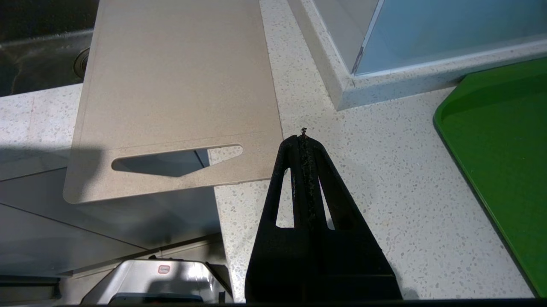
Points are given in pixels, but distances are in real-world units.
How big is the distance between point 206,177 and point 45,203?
14.25 inches

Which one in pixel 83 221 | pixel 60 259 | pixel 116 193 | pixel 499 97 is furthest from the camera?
pixel 60 259

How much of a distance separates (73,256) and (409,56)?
1033 mm

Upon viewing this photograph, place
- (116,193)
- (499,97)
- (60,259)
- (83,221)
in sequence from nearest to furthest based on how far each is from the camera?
(116,193), (499,97), (83,221), (60,259)

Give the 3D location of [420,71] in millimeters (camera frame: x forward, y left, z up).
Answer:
(331, -179, 101)

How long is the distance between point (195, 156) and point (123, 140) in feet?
0.291

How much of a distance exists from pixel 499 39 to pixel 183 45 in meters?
0.413

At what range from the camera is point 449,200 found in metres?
0.301

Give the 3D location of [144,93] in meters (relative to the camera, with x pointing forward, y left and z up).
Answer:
(0.360, 0.169, 0.080)

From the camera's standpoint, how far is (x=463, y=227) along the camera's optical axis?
11.37 inches

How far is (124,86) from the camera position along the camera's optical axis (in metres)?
0.364

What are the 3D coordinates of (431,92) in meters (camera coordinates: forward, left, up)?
(0.366, -0.213, 0.083)

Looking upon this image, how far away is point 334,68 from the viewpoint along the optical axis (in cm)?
32.3

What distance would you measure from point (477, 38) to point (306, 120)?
0.722 feet

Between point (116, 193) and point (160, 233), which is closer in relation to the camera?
point (116, 193)

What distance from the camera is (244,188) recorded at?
30.6 centimetres

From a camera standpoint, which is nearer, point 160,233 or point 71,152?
point 71,152

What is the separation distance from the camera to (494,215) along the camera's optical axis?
28.4 cm

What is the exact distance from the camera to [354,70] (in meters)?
0.313

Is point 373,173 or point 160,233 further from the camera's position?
point 160,233

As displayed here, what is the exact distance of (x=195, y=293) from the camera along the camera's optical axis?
31.84 inches

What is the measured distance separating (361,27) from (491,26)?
0.161m

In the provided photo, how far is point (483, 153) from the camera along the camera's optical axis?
1.074 ft
